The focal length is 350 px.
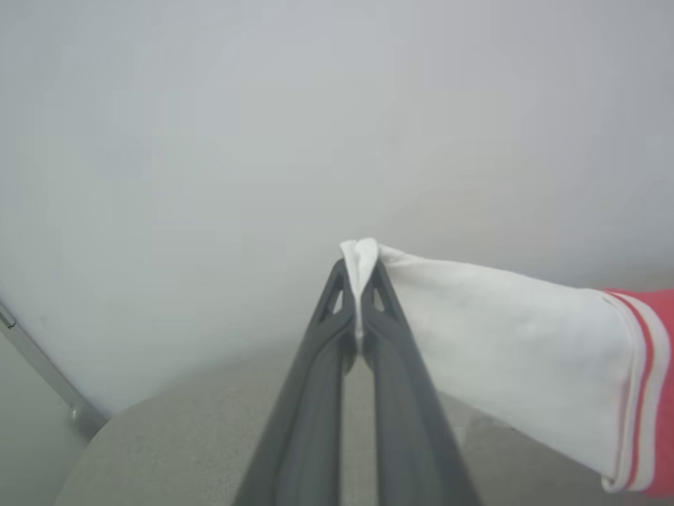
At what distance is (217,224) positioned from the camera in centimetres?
56.5

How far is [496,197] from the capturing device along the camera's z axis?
560 mm

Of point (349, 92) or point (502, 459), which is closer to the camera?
point (502, 459)

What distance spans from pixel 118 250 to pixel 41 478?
1.305ft

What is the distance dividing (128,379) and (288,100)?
23.92 inches

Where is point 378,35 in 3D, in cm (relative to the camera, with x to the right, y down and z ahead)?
(5.4, -29.3, 44.9)

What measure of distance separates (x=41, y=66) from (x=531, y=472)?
0.72 m

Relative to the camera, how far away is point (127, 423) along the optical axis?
1.499 feet

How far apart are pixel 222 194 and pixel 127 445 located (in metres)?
0.34

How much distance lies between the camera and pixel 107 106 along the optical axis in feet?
1.57

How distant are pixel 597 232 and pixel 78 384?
3.404 ft

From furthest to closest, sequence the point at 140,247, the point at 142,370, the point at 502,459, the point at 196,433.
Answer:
1. the point at 142,370
2. the point at 140,247
3. the point at 196,433
4. the point at 502,459

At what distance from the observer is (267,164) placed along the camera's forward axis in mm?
524

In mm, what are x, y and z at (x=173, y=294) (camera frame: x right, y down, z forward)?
(-279, 70, 622)

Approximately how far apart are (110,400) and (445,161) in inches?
30.83

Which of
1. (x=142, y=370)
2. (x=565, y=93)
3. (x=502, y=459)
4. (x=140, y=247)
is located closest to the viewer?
(x=502, y=459)

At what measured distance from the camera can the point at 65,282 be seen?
600mm

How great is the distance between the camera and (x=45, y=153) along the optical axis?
0.50m

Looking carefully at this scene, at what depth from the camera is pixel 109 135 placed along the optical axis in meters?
0.50

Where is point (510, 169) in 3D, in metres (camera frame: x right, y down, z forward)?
(0.286, -0.139, 0.539)

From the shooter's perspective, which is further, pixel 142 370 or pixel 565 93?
pixel 142 370

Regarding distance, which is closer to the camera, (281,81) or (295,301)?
(281,81)

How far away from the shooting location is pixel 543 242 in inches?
23.84
